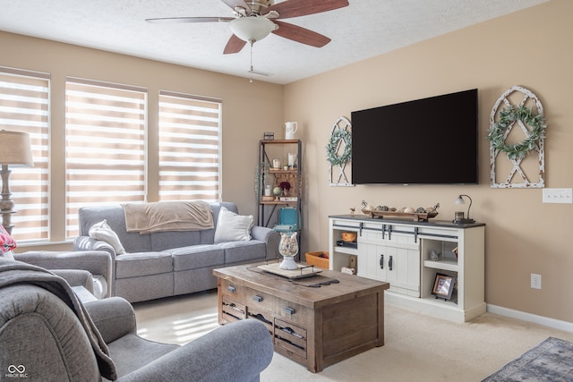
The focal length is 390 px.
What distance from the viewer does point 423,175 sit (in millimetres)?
4105

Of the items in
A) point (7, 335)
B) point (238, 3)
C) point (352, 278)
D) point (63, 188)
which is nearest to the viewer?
point (7, 335)

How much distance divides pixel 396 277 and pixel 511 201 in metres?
1.26

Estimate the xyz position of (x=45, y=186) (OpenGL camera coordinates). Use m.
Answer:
(-2.56, 0.05, -4.18)

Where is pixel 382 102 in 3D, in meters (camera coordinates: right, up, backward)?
(1.14, 1.05, -4.67)

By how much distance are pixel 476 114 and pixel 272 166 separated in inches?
116

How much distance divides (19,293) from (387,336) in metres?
2.71

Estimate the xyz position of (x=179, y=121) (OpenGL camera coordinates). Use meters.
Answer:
(-1.39, 0.91, -5.12)

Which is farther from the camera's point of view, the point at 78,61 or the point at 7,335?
the point at 78,61

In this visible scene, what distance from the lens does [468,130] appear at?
3709 mm

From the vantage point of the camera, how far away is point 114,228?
421 centimetres

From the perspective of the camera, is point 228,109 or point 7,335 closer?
point 7,335

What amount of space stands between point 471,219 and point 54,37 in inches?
179

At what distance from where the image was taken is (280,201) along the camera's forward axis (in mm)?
5508

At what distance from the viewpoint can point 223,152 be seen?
217 inches

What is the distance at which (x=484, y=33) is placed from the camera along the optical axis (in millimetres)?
3717

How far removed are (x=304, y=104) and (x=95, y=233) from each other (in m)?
3.35

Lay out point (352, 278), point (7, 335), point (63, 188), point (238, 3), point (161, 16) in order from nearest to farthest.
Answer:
point (7, 335)
point (238, 3)
point (352, 278)
point (161, 16)
point (63, 188)

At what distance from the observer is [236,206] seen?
18.0 ft

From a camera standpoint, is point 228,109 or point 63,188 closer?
point 63,188

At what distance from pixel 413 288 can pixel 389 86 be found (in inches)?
90.5

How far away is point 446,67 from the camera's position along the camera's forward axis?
4.03 meters

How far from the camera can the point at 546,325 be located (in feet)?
10.8
